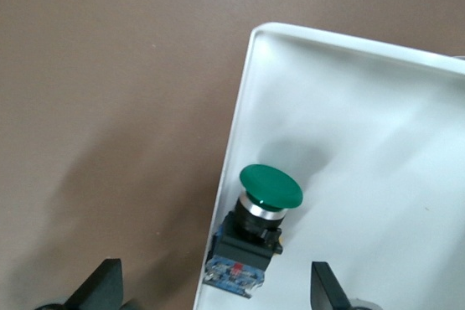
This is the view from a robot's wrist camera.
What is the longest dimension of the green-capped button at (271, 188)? 1.5 inches
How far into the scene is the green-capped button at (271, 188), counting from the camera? 7.5 inches
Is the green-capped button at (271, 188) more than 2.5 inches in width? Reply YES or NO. NO
